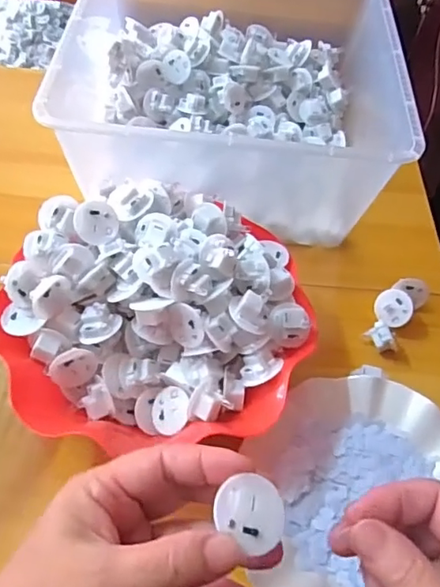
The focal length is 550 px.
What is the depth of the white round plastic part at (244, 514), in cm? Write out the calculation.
Endpoints: (249, 472), (250, 556)
Real size ≈ 3.7 cm
Size in the image = sqrt((250 - 249)^2 + (556 - 472)^2) = 84 px
Distance = focal length * real size / size in the image = 550 * 3.7 / 84 = 24.2 cm
